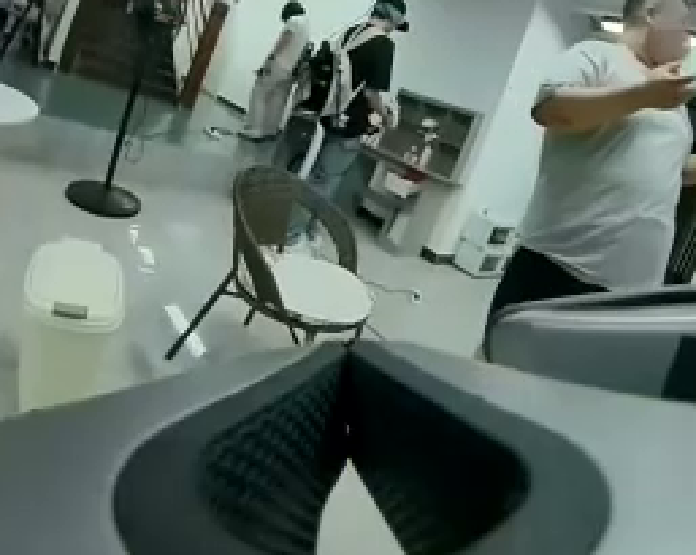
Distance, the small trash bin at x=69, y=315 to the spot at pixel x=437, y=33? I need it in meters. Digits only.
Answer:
3.65
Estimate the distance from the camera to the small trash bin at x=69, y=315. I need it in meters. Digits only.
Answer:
0.74
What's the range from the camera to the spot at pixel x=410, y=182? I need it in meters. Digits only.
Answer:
3.01
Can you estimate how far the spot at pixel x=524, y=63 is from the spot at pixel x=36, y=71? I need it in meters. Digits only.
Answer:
4.27
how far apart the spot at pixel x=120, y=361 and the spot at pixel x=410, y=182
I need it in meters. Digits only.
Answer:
2.36
